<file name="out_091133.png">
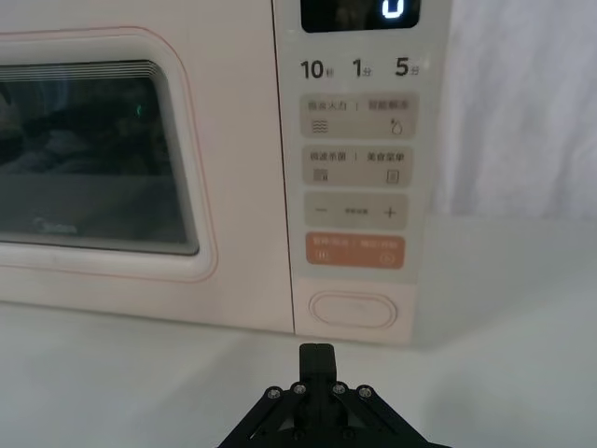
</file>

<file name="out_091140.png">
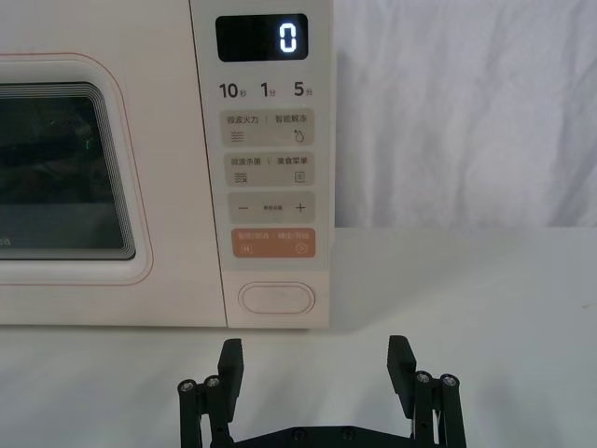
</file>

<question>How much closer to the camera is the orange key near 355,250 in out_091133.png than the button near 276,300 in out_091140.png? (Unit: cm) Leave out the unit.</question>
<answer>5.7</answer>
